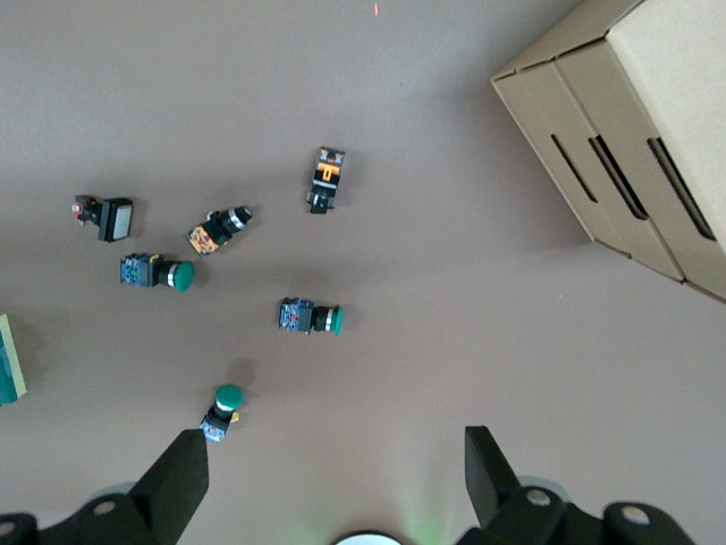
Relative to the gripper, the cardboard box at x=601, y=97 is on the right.
Seen from the wrist camera, the cardboard box at x=601, y=97 sits off the gripper axis vertically, at 167 millimeters up.
Seen from the camera, the cardboard box at x=601, y=97 lies at a depth of 308 millimeters.
